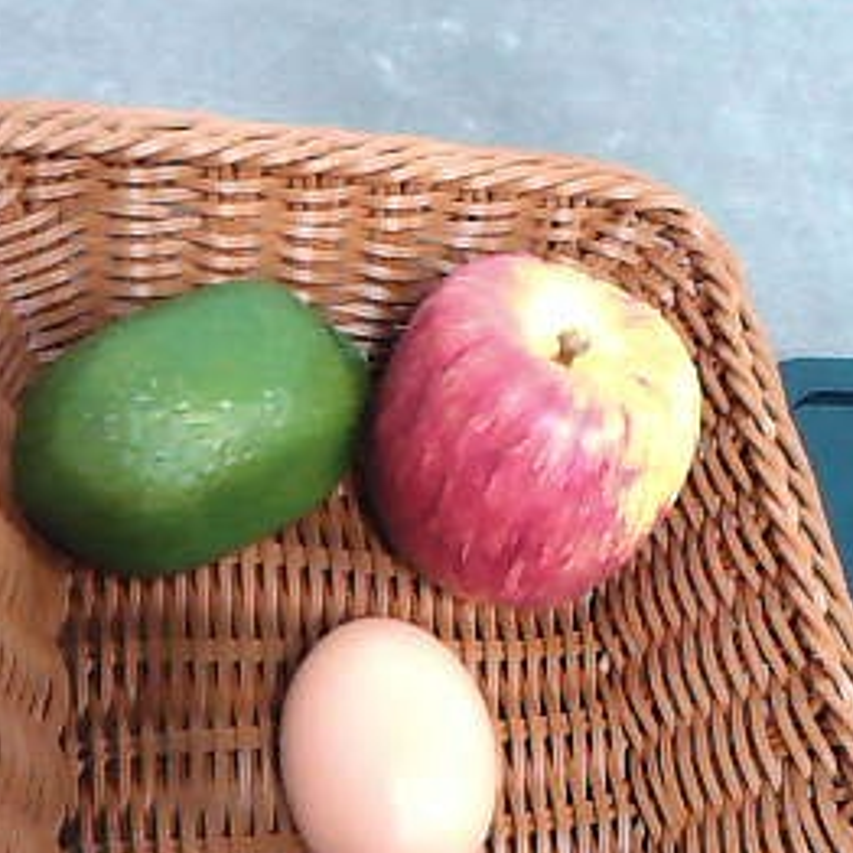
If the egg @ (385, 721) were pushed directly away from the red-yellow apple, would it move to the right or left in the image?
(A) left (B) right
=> A
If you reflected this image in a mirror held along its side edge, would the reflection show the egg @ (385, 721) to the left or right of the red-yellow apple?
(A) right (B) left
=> A
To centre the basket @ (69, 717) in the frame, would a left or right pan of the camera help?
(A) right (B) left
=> B
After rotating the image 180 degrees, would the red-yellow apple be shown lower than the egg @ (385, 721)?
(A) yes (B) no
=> A
